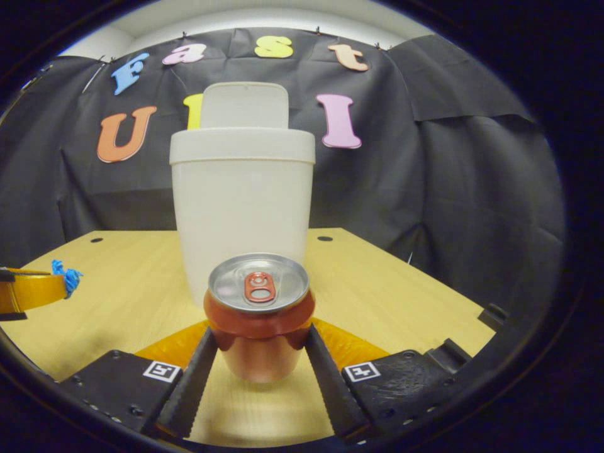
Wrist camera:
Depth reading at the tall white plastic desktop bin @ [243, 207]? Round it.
About 0.24m.

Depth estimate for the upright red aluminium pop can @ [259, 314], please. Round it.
The upright red aluminium pop can @ [259, 314] sits about 0.09m away.

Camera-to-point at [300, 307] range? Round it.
It's roughly 0.10m from the lens.

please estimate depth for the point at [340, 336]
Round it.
0.11m, roughly.

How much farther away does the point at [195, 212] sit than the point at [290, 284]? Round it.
The point at [195, 212] sits 0.13m further back.

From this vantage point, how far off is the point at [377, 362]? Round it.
Its depth is about 0.07m.

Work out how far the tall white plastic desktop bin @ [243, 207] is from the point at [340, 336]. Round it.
Roughly 0.20m in a straight line.

